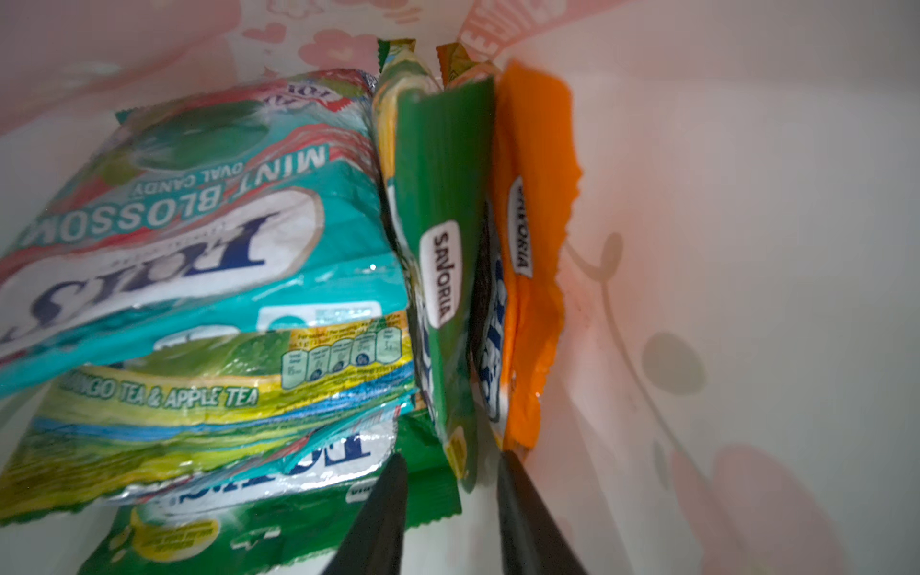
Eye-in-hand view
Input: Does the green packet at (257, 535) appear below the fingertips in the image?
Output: Yes.
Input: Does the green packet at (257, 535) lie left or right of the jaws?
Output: Left, that's it.
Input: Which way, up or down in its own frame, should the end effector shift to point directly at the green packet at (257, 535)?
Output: Go down.
